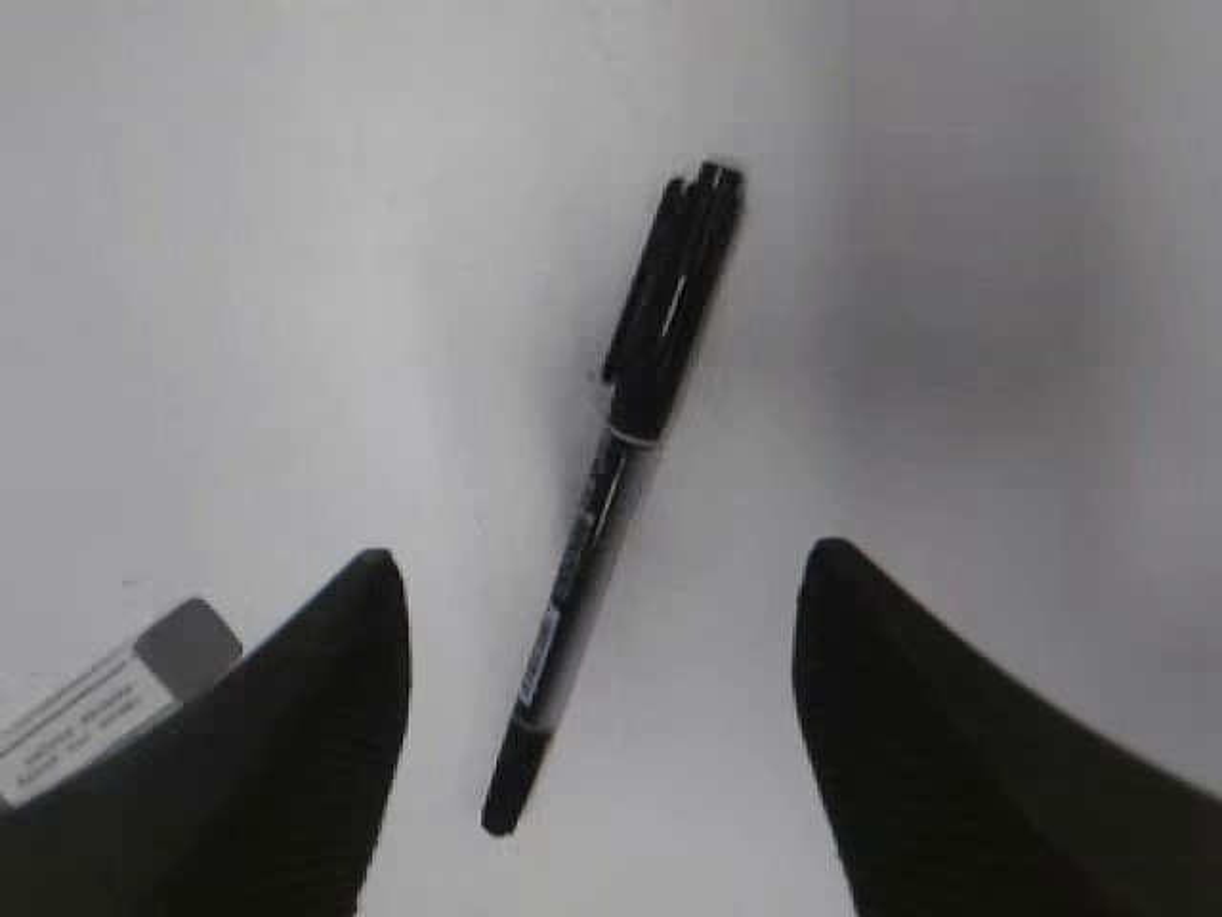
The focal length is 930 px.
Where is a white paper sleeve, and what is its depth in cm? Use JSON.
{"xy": [117, 692], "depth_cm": 18.1}
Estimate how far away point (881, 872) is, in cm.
9.3
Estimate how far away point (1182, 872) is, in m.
0.057
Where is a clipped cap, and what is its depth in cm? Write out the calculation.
Location: (665, 344)
Opposite edges: (622, 433), (715, 164)
Apparent size = √((715 − 622)² + (433 − 164)²) = 285 px
True size ≈ 4.9 cm
Depth = focal length × true size / apparent size = 930 × 4.9 / 285 = 16.0 cm
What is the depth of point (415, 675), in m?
0.192
